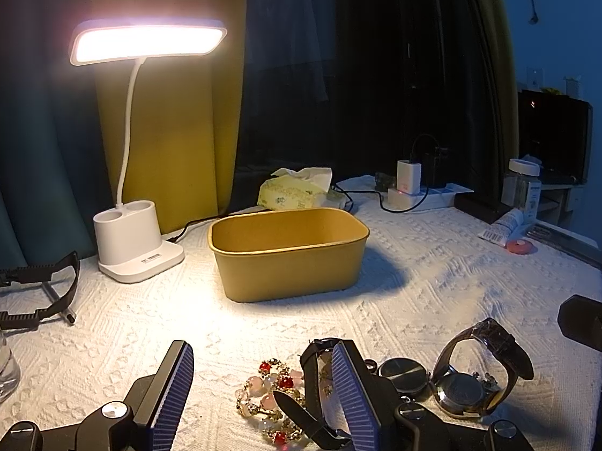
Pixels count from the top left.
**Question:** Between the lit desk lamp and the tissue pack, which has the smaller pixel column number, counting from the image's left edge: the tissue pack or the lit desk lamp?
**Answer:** the lit desk lamp

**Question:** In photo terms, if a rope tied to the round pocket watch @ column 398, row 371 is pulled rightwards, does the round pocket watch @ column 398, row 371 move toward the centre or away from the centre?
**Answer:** away from the centre

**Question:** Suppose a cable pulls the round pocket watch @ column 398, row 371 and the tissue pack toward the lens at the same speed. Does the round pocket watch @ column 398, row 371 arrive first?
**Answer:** yes

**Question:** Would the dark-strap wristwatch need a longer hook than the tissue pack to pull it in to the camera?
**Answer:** no

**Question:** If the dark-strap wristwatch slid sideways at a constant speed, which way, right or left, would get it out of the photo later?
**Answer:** left

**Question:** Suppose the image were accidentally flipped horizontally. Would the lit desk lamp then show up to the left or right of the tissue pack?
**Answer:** right

